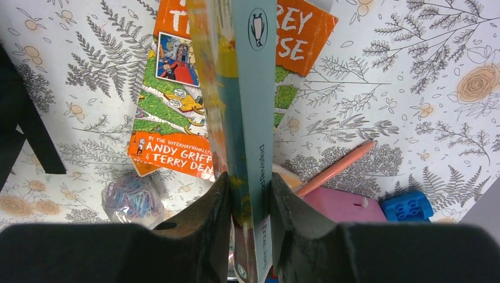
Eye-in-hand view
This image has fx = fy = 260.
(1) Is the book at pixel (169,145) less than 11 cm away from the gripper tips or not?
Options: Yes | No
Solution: No
